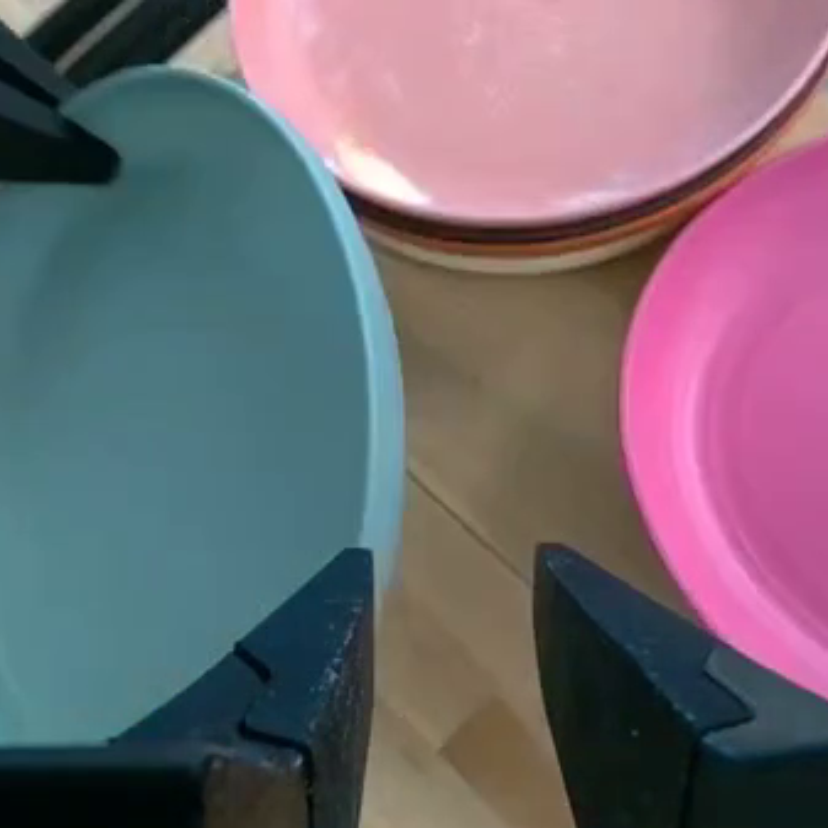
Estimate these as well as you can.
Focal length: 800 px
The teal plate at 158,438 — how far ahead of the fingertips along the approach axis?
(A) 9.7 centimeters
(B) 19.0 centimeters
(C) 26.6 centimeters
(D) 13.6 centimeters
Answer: A
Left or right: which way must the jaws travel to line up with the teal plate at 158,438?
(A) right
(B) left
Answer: B
